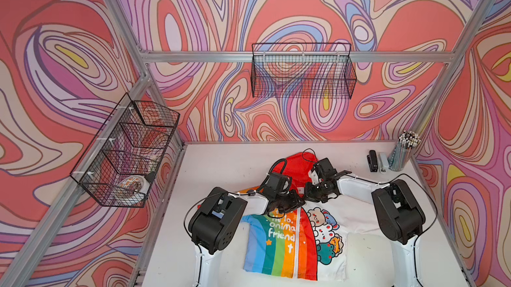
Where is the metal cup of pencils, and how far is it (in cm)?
(408, 141), 97.6 cm
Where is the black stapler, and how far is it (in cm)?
(373, 162), 110.1 cm
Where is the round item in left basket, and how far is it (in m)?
(135, 187), 0.718 m
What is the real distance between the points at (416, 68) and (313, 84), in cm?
41.8
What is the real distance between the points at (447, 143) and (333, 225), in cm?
58.1
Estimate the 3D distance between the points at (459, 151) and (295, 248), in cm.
71.6
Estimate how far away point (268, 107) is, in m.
1.109
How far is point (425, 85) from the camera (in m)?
1.028
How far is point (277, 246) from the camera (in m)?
0.879
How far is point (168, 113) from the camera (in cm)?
87.3
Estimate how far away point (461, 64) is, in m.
0.903
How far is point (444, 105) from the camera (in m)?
1.009
